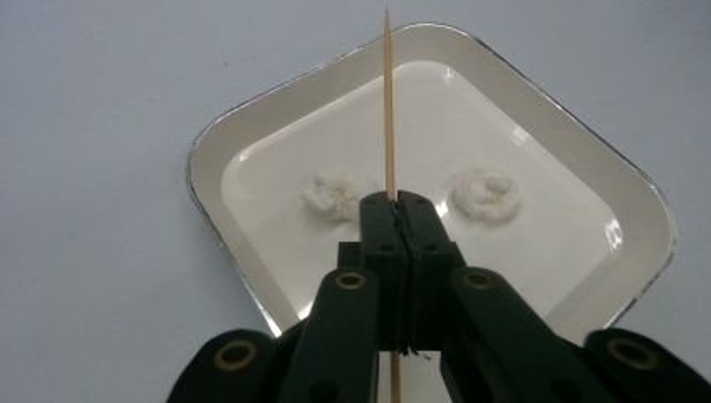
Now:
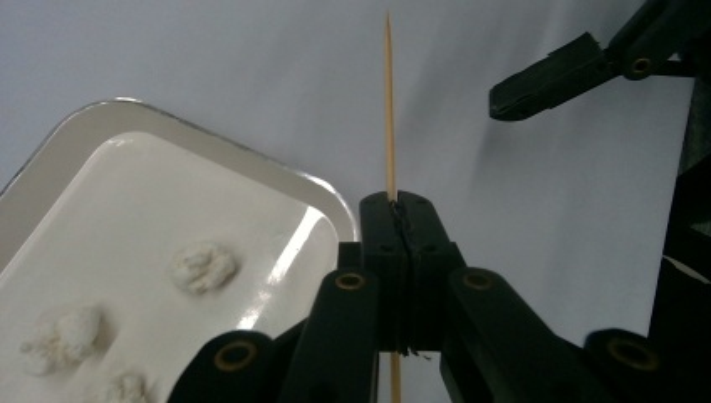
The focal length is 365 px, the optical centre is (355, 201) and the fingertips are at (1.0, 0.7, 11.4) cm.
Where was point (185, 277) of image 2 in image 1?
[479, 194]
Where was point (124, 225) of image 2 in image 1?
[415, 131]
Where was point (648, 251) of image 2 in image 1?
out of view
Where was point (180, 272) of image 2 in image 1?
[476, 187]
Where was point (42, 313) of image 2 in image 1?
[333, 165]
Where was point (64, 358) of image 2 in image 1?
[341, 209]
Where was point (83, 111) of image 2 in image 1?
[415, 26]
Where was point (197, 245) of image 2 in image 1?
[498, 172]
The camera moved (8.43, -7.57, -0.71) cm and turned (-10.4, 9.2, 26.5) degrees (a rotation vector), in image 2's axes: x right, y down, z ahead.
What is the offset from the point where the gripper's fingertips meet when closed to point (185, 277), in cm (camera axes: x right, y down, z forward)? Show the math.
Match in image 1: (479, 194)
Lens distortion: small
Corrected for the turn = (479, 194) rotated by (10.4, -9.2, -26.5) degrees = (390, 89)
Shift in x = 390 - 185 = 205 px
Pixels from centre = 390 - 355 = 35 px
Depth = (focal length * move right - pixels from centre * move ahead) / shift = (365 * 8.43 - 35 * (-0.71)) / 205 = (3076.95 - (-24.85)) / 205 = 3101.8 / 205 = 15.1 cm
Right of the camera = (x - centre x) * depth / focal length = (185 - 355) * 15.1 / 365 = -7.0 cm
Down from the camera = (y - centre y) * depth / focal length = (277 - 201) * 15.1 / 365 = 3.1 cm
From the fingertips = (right, down, depth) - fingertips = (-7.0, 3.1, 15.1) - (1.0, 0.7, 11.4) = (-8.0, 2.4, 3.7) cm
If I closed now, would that point be between the fingertips? no
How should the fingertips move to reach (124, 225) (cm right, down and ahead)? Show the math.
Match in image 1: (415, 131)
Lens distortion: small
Corrected for the turn = (415, 131) rotated by (10.4, -9.2, -26.5) degrees = (305, 55)
Shift in x = 305 - 124 = 181 px
Pixels from centre = 305 - 355 = -50 px
Depth = (focal length * move right - pixels from centre * move ahead) / shift = (365 * 8.43 - (-50) * (-0.71)) / 181 = (3076.95 - 35.5) / 181 = 3041.45 / 181 = 16.8 cm
Right of the camera = (x - centre x) * depth / focal length = (124 - 355) * 16.8 / 365 = -10.6 cm
Down from the camera = (y - centre y) * depth / focal length = (225 - 201) * 16.8 / 365 = 1.1 cm
From the fingertips = (right, down, depth) - fingertips = (-10.6, 1.1, 16.8) - (1.0, 0.7, 11.4) = (-11.6, 0.4, 5.4) cm
If I closed now, would that point be between the fingertips? no
